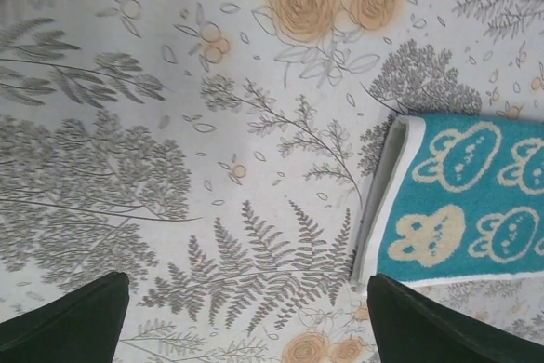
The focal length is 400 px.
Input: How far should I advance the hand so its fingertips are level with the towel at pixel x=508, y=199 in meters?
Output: 0.131
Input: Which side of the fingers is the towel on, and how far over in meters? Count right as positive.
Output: 0.197
